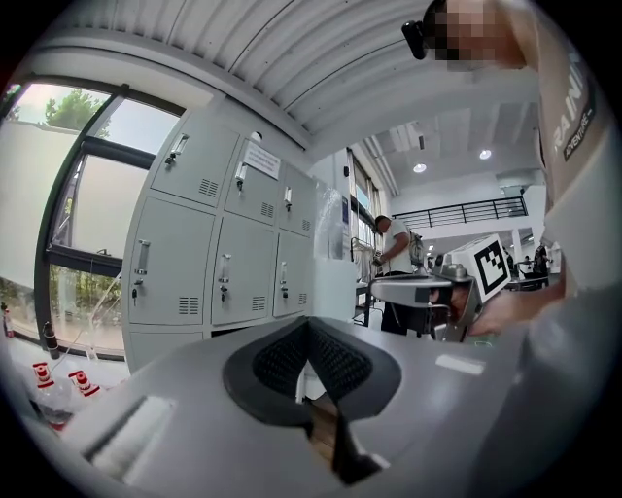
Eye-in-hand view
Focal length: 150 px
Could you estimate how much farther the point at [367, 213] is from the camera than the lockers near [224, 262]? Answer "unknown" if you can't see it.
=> 12.3 feet
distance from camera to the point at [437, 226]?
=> 18.0 feet
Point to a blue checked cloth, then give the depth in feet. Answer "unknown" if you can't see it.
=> unknown
